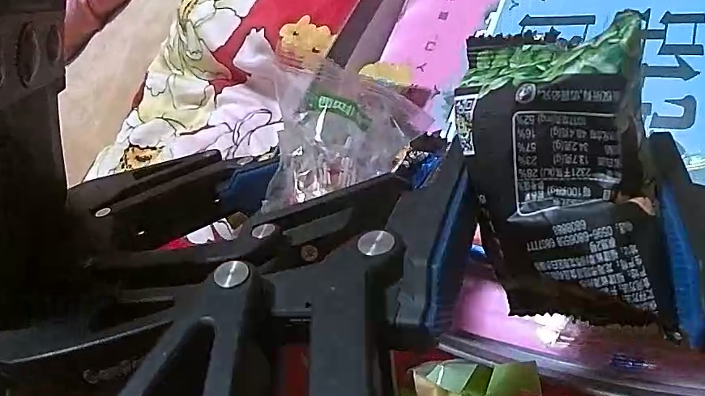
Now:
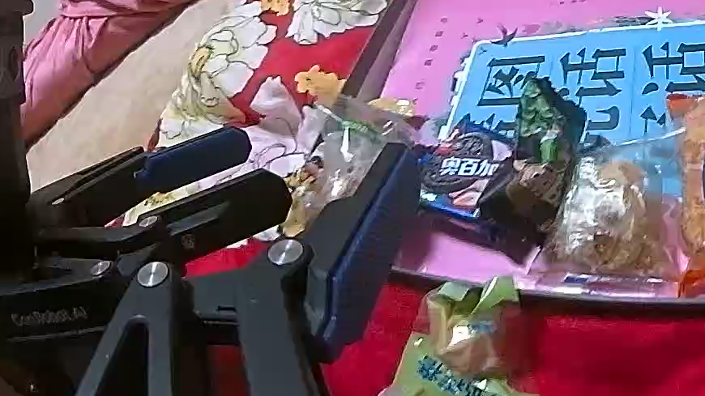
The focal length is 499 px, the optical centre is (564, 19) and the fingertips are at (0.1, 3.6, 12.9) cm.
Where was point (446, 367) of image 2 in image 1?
out of view
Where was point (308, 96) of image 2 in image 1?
[293, 56]
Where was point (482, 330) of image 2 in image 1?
out of view
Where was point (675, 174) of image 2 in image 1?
out of view
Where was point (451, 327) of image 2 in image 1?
out of view
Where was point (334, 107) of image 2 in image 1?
[314, 76]
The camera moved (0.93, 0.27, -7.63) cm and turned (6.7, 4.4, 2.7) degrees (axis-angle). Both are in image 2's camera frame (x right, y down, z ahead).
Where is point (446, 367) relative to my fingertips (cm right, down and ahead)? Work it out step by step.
Match in image 1: out of view, so can't triangulate
Depth by eye ≈ 16.0 cm
Right of the camera ≈ -4.7 cm
Down from the camera ≈ 13.9 cm
Offset = (right, down, depth) − fingertips = (-4.7, 13.9, 16.0) − (0.1, 3.6, 12.9) = (-4.8, 10.3, 3.1) cm
Would the fingertips close on that exact spot? no
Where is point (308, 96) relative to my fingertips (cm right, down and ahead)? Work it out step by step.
Match in image 1: (293, 56)
Lens distortion: large, but it has little effect on this depth
With the camera's turn undone = (293, 56) rotated by (-6.7, -4.4, -2.7) degrees = (239, 133)
Parallax in x = 239 − 308 = -69 px
Pixels from centre = 239 − 564 = -325 px
Depth = (focal length × move right − pixels from centre × move ahead) ÷ parallax = (499 × 0.93 − (-325) × (-7.63)) ÷ (-69) = (464.07 − 2479.75) ÷ (-69) = -2015.68 ÷ (-69) = 29.2 cm
Right of the camera ≈ -16.7 cm
Down from the camera ≈ 5.0 cm
Offset = (right, down, depth) − fingertips = (-16.7, 5.0, 29.2) − (0.1, 3.6, 12.9) = (-16.8, 1.4, 16.3) cm
Would the fingertips close on that exact spot? no
